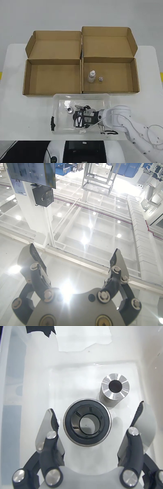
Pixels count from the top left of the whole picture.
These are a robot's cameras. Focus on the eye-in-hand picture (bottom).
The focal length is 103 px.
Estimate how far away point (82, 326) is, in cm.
12.1
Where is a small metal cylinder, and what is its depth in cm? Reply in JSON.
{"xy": [115, 389], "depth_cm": 13.9}
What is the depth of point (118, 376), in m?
0.137
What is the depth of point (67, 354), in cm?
16.9
